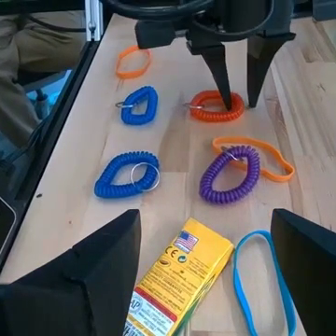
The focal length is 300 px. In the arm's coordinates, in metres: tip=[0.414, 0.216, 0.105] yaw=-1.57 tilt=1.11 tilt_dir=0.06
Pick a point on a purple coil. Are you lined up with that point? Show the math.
Purple coil: pixel (230, 176)
Spot straight below the gripper: (221, 315)
Offset right in the picture ~ 0.018 m
Offset up in the picture ~ 0.111 m
Picture right, in the arm's axes = (cos(yaw), sin(yaw)) = (cos(-1.57), sin(-1.57)) = (0.001, -1.000)
Picture up, in the arm's axes = (-sin(yaw), cos(yaw)) = (1.000, 0.001)
Move = offset right * picture right + offset up * picture up = 0.018 * (0.001, -1.000) + 0.111 * (1.000, 0.001) = (0.111, -0.018) m
Goal = tip + move = (0.414, 0.216) + (0.111, -0.018) = (0.525, 0.198) m
Length of the move = sqrt(0.111**2 + (-0.018)**2) = 0.112 m
Lined up (within 0.02 m)? 0.112 >= 0.02, so no
